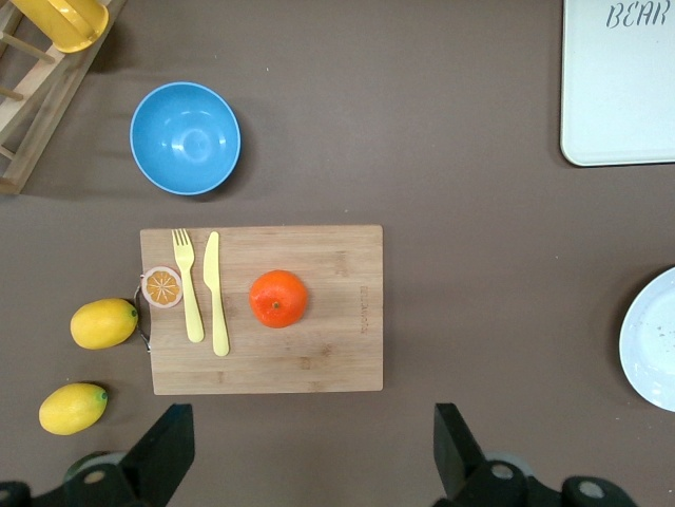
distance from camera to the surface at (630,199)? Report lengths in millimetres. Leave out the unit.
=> 567
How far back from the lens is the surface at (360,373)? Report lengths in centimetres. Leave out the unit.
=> 58.3
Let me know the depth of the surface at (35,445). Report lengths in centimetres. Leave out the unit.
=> 60.2
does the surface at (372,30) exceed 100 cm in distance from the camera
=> No
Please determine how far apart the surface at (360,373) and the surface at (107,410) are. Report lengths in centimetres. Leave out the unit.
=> 37.6
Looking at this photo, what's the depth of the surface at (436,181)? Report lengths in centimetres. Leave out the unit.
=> 56.1
